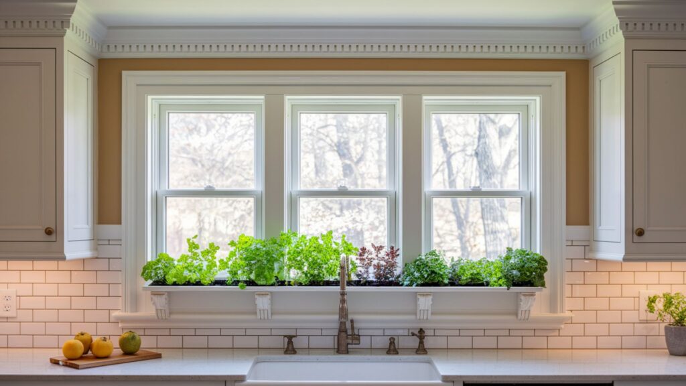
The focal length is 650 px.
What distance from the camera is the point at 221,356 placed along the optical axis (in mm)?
2988

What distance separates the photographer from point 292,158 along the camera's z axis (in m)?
3.29

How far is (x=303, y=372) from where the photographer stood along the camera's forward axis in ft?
9.82

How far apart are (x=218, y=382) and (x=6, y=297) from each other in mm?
1269

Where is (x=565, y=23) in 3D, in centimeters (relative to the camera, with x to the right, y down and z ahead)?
(105, -80, 309)

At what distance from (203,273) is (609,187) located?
1.91m

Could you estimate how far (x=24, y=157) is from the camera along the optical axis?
2.78 metres

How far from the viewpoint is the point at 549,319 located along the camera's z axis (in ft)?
10.3

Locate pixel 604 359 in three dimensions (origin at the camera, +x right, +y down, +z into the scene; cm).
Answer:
(118, 75, 294)

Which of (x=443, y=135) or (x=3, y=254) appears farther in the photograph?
(x=443, y=135)

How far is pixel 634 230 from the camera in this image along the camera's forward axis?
280cm

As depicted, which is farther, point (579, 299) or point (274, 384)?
point (579, 299)

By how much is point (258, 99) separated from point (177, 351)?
1.28m

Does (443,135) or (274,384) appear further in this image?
(443,135)

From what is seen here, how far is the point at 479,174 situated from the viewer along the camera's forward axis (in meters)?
3.32

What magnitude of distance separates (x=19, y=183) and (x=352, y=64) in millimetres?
1590

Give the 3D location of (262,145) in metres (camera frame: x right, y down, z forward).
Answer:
(-0.40, -0.24, 3.26)

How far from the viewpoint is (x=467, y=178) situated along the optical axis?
3.32 m

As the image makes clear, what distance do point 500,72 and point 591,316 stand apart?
1.28m

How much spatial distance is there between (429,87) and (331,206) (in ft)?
2.50

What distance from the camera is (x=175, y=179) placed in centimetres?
331
